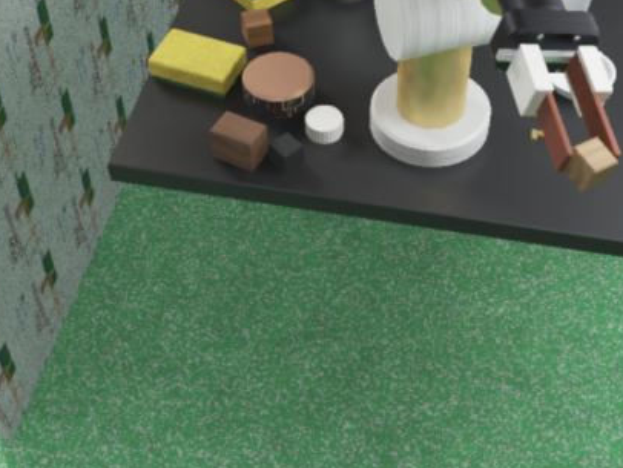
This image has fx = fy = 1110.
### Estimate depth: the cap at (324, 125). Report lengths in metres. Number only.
1.29

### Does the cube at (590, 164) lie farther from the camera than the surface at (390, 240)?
no

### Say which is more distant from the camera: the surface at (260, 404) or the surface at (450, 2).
surface at (260, 404)

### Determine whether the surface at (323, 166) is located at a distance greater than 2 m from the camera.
no

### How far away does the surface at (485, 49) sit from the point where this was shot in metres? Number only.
1.40

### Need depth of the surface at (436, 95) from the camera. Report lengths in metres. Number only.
1.22

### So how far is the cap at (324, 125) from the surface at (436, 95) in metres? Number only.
0.14

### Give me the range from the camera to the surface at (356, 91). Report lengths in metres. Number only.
1.35

